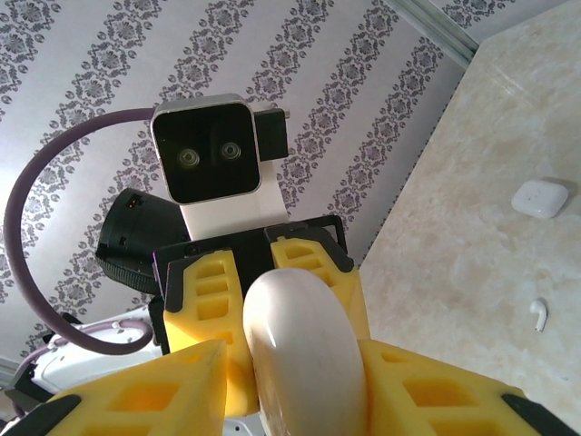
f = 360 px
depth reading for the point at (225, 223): 17.6 cm.
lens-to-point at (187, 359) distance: 7.9 cm.
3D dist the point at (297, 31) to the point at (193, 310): 73.3 cm.
